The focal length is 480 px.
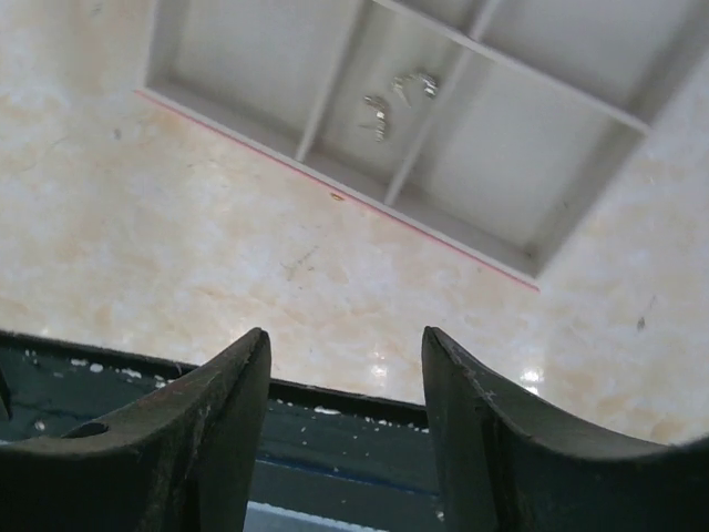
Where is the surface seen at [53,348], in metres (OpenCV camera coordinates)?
(-0.238, 0.065, 0.377)

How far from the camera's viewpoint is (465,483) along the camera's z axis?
0.093 m

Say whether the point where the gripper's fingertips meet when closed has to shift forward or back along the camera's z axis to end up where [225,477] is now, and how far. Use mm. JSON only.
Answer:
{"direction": "back", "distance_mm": 52}

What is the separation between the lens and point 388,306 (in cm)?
29.2

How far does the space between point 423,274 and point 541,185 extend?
8.0 cm

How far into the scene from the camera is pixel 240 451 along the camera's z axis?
0.110 metres

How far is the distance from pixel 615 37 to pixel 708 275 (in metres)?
0.129

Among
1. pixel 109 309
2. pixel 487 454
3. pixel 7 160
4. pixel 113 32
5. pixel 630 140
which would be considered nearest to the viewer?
pixel 487 454

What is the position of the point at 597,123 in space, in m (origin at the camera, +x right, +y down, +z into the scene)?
(0.113, -0.066, 0.221)

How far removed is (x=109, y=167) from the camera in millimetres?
293

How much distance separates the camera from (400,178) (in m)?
0.251

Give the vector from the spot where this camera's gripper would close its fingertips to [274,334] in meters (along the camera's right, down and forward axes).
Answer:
(-0.051, 0.024, 0.174)

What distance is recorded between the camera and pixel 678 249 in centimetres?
23.8

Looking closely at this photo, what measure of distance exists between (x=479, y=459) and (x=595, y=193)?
19.3 cm

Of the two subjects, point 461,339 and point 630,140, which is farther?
point 461,339

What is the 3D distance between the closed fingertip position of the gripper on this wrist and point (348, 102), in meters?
0.140

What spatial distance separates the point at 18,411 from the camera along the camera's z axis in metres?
0.413

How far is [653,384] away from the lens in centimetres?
27.5

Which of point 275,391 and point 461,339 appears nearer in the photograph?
point 461,339

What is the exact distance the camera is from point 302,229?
282 millimetres

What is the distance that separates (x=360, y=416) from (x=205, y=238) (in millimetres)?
159

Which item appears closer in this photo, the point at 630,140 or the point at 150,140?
the point at 630,140

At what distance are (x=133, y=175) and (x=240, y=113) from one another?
3.34 inches

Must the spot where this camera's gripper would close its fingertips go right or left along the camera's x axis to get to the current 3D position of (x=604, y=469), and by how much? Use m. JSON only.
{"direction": "right", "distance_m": 0.026}

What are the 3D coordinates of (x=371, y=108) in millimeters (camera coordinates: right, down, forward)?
(9, -79, 242)

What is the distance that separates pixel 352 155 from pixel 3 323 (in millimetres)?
325

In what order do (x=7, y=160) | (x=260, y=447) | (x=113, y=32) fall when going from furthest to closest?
(x=260, y=447) > (x=7, y=160) > (x=113, y=32)
